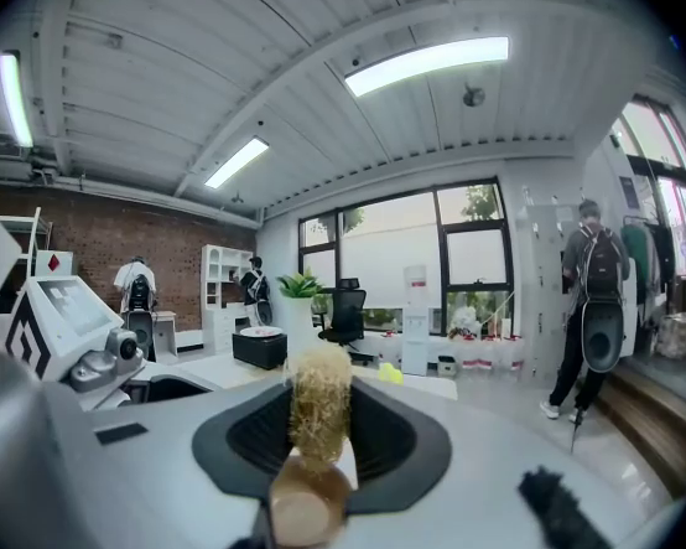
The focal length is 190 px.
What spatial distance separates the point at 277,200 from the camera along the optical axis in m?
3.551

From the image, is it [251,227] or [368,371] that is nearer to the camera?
[368,371]

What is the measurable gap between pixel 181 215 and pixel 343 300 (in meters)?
3.275

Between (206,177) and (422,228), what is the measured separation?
349.6 centimetres

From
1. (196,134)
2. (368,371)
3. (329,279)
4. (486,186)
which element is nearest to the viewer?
(368,371)

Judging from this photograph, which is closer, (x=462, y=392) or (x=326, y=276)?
(x=462, y=392)

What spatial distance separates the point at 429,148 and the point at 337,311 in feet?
8.585

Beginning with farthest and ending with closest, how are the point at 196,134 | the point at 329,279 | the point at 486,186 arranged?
the point at 329,279, the point at 486,186, the point at 196,134

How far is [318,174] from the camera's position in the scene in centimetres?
282.3

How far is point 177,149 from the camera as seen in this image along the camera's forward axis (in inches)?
64.88

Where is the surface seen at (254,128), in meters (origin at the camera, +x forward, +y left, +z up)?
(1.710, 0.981, 1.705)

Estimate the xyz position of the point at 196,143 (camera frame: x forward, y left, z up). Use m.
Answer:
(1.668, 1.789, 1.686)

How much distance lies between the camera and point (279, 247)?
3769mm

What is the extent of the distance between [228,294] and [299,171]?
8.581ft

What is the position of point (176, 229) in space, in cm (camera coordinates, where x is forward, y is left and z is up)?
(254.5, 291.9, 83.6)

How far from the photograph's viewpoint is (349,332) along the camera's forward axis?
7.616ft

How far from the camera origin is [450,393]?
0.374 metres

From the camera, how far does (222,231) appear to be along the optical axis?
3351mm

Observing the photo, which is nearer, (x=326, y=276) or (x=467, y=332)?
(x=467, y=332)

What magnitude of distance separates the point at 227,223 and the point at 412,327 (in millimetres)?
3926

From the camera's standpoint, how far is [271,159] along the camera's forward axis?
2314mm

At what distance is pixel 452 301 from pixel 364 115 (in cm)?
255.9

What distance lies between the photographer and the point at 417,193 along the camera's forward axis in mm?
2741
